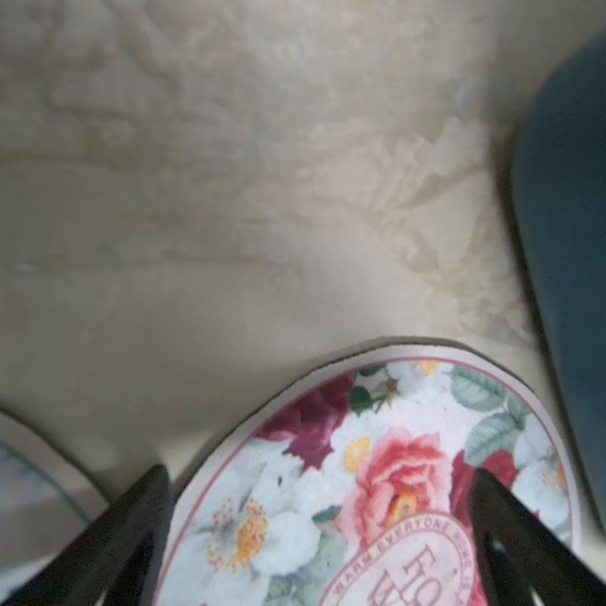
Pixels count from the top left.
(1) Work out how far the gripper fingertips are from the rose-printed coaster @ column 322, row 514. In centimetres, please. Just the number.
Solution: 1.7
